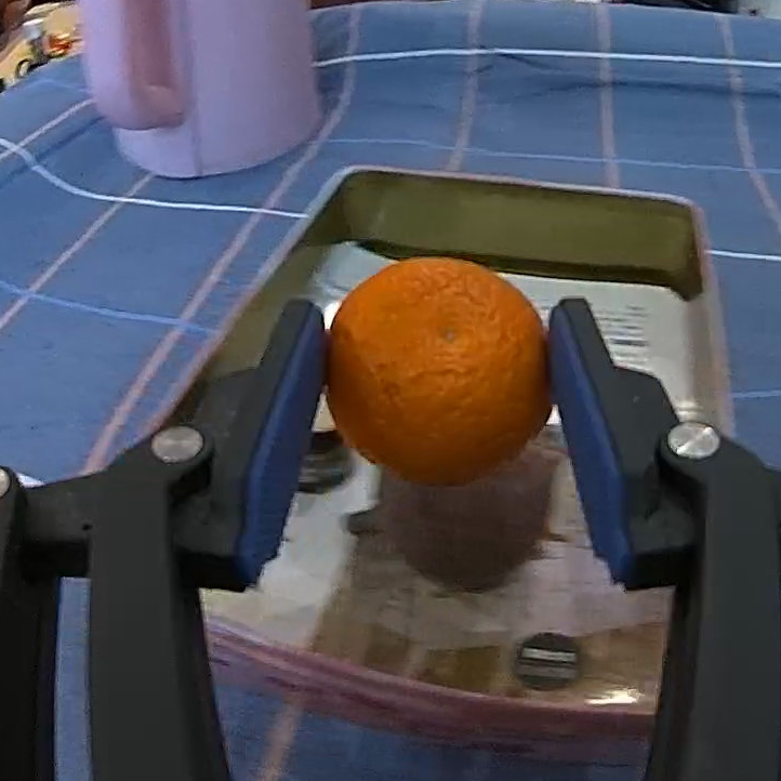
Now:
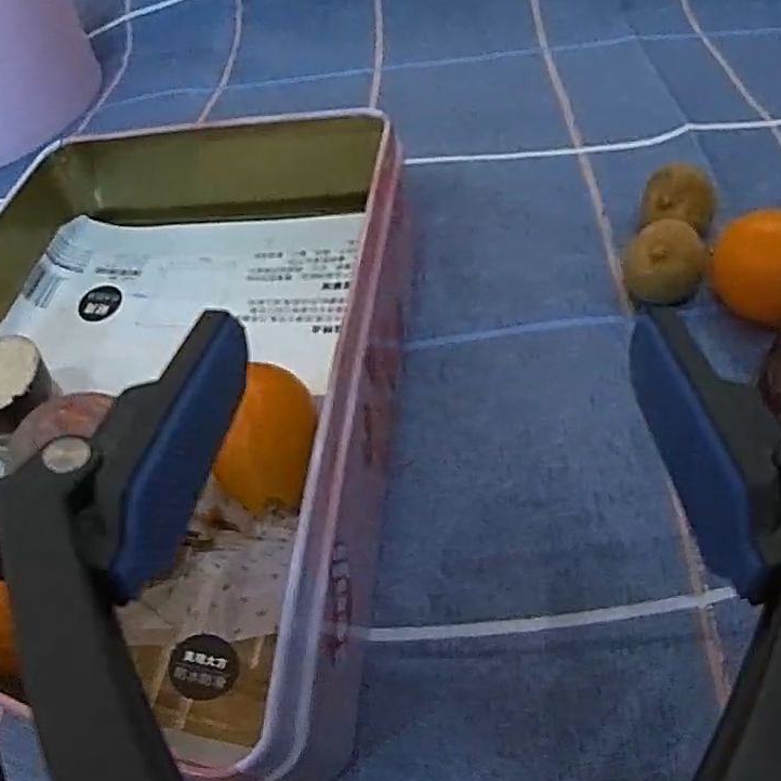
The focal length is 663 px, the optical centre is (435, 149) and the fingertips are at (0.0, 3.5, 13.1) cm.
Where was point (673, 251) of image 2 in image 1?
out of view
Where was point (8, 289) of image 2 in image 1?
[280, 299]
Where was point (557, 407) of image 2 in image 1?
out of view
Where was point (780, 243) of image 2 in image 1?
out of view
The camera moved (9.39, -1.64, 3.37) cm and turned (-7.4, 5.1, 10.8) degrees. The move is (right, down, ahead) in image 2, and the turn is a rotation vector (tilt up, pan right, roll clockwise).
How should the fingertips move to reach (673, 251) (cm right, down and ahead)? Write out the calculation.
Match in image 1: out of view, so can't triangulate
Depth by eye: about 19.0 cm
Right of the camera: about 7.2 cm
Down from the camera: about 3.1 cm
From the fingertips = (right, down, depth) - fingertips = (7.2, 3.1, 19.0) - (0.0, 3.5, 13.1) = (7.2, -0.4, 5.9) cm
Between the fingers? no
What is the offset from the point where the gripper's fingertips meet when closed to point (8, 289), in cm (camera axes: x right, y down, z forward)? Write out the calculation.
Match in image 1: (280, 299)
Lens distortion: too large to triangulate
Depth by eye: about 20.9 cm
Right of the camera: about -16.2 cm
Down from the camera: about 5.3 cm
From the fingertips = (right, down, depth) - fingertips = (-16.2, 5.3, 20.9) - (0.0, 3.5, 13.1) = (-16.2, 1.8, 7.8) cm
Between the fingers? no
